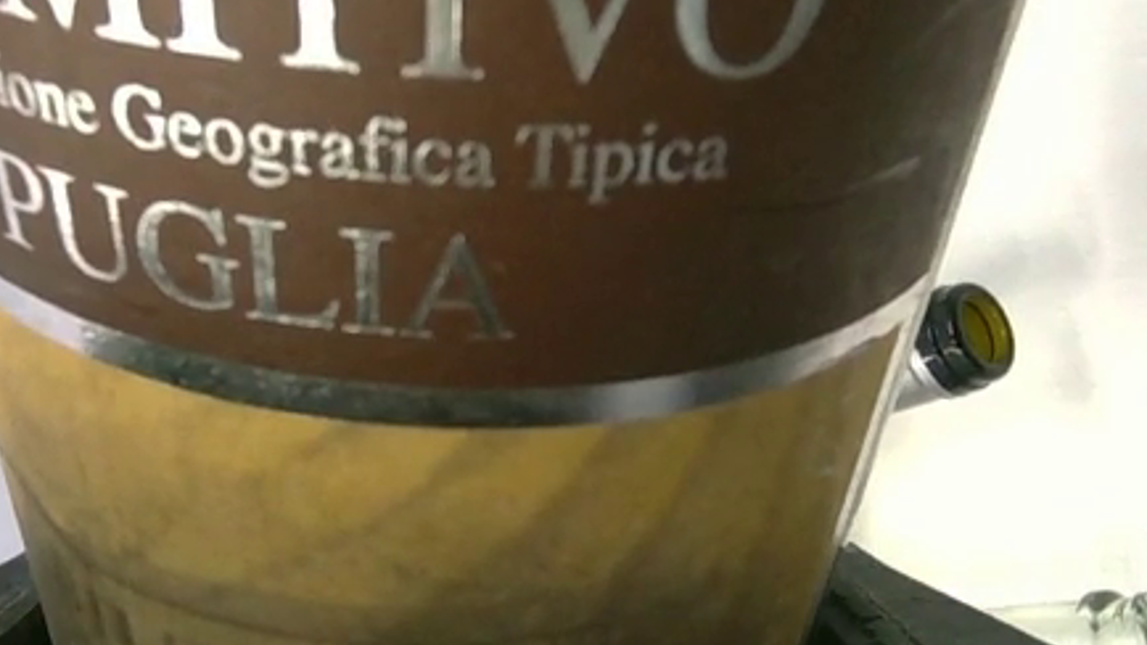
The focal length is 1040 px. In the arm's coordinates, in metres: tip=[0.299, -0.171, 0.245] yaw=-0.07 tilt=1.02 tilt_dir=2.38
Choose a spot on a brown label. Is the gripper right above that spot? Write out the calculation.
Brown label: at (329, 80)
Going straight down, the gripper lands at: (1127, 298)
Gap right in the image: about 0.063 m (measured parallel to the ground, though from here the point appears left of the landing spot)
Gap up in the image: about 0.061 m
Image right, in the arm's axes = (cos(yaw), sin(yaw)) = (cos(-0.07), sin(-0.07)) = (0.998, -0.070)
Image up, in the arm's axes = (-sin(yaw), cos(yaw)) = (0.070, 0.998)
Move = gap right * image right + gap up * image up = 0.063 * (0.998, -0.070) + 0.061 * (0.070, 0.998) = (0.067, 0.056) m
Target = tip + move = (0.299, -0.171) + (0.067, 0.056) = (0.366, -0.115) m
Distance to move = sqrt(0.067^2 + 0.056^2) = 0.087 m
Lined up (within 0.02 m)? 0.087 >= 0.02, so no
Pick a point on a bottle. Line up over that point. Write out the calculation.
Bottle: at (447, 133)
Going straight down, the gripper lands at: (1127, 298)
Gap right in the image: about 0.067 m (measured parallel to the ground, though from here the point appears left of the landing spot)
Gap up in the image: about 0.058 m
Image right, in the arm's axes = (cos(yaw), sin(yaw)) = (cos(-0.07), sin(-0.07)) = (0.998, -0.070)
Image up, in the arm's axes = (-sin(yaw), cos(yaw)) = (0.070, 0.998)
Move = gap right * image right + gap up * image up = 0.067 * (0.998, -0.070) + 0.058 * (0.070, 0.998) = (0.071, 0.053) m
Target = tip + move = (0.299, -0.171) + (0.071, 0.053) = (0.370, -0.118) m
Distance to move = sqrt(0.071^2 + 0.053^2) = 0.089 m
Lined up before moving (within 0.02 m)? 0.089 >= 0.02, so no
